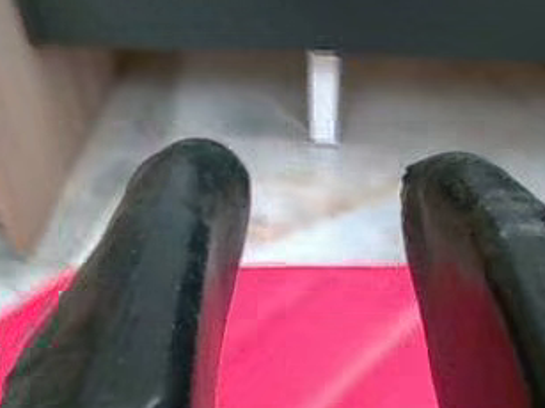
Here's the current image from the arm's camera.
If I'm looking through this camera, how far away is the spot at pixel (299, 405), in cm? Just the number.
26.5

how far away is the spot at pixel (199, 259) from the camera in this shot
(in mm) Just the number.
69

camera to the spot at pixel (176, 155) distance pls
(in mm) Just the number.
86

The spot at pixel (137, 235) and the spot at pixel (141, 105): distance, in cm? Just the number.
109.9

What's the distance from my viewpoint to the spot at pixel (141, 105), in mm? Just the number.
1139

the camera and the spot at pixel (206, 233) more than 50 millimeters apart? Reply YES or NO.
YES

